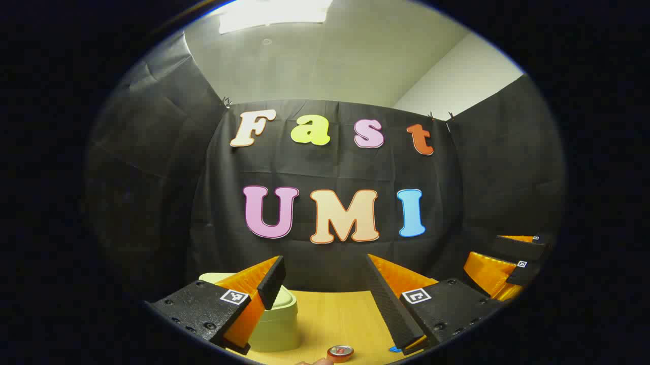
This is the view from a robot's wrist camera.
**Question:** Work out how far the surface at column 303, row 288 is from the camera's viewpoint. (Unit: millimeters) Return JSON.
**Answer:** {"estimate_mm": 614}

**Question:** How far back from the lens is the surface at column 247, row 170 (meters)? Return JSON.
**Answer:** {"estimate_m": 0.747}

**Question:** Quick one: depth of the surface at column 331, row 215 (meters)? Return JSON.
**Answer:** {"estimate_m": 0.697}

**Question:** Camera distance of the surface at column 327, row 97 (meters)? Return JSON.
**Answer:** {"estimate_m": 2.021}

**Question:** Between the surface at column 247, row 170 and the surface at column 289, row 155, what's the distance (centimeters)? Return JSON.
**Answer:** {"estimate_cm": 23.6}

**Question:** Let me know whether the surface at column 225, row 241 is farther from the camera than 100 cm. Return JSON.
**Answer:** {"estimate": false}

